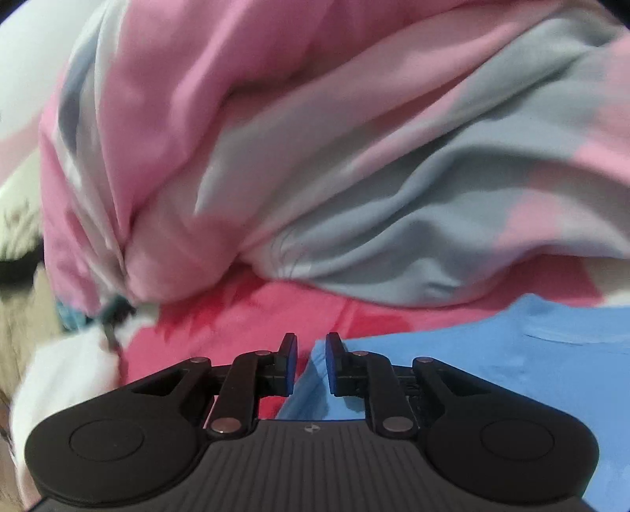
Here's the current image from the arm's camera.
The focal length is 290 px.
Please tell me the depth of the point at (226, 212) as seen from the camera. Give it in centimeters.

17 centimeters, roughly.

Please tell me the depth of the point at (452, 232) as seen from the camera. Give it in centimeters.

12 centimeters, roughly.

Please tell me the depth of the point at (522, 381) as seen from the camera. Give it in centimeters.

10 centimeters, roughly.

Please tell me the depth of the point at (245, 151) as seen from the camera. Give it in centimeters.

13 centimeters, roughly.

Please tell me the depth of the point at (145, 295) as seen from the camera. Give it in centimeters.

22 centimeters, roughly.

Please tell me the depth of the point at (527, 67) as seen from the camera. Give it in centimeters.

8 centimeters, roughly.

